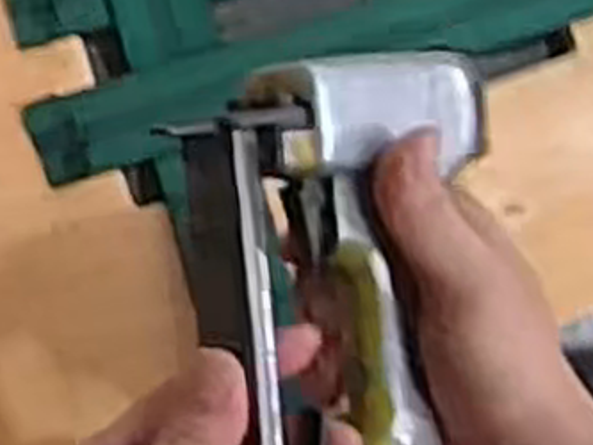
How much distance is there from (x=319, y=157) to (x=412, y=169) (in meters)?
0.032

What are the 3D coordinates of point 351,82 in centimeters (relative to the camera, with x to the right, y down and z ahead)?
(1.8, -4.7, 47.4)

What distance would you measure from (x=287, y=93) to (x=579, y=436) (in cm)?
16.0

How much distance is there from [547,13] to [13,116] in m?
0.269

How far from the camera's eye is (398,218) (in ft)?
1.562

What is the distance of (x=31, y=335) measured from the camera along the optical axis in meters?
0.627

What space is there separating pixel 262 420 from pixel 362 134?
4.03 inches

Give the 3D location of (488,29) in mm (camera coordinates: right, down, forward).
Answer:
(94, -95, 696)

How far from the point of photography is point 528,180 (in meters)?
0.675

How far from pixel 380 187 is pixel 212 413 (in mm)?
98

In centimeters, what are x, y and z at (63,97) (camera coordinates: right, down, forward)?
(-11.2, -6.1, 66.5)

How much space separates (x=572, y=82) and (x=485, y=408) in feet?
0.826

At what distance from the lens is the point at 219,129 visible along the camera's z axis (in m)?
0.447

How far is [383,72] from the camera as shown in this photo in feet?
1.595

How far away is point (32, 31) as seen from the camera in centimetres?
67.1

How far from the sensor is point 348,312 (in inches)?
19.87

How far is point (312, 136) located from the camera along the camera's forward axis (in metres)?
0.462

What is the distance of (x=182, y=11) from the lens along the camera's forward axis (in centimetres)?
68.9
